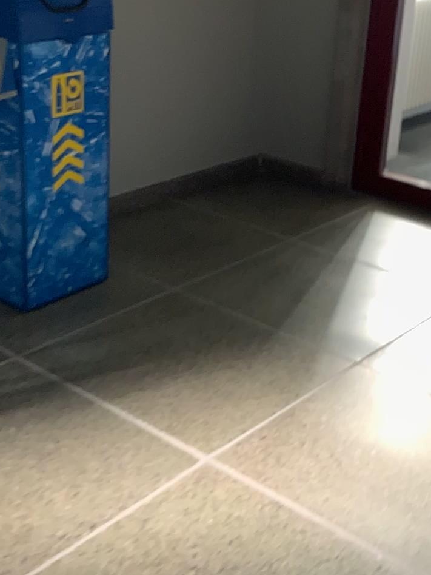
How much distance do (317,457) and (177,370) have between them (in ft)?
1.77

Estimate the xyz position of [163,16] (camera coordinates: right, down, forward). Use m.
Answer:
(-0.21, -1.09, 3.88)

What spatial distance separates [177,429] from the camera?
2.54m

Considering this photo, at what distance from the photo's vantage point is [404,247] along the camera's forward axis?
148 inches

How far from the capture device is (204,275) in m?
3.41

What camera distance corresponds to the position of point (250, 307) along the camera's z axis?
3.20 metres

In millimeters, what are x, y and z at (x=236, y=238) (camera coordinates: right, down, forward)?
(80, -188, 3744)

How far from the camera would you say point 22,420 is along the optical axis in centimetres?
254

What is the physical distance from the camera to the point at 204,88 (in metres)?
4.22

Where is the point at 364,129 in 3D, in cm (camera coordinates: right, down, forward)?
(65, -69, 422)

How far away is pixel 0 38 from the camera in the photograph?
9.03 feet

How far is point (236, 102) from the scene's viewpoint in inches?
174

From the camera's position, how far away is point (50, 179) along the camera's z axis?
295 cm
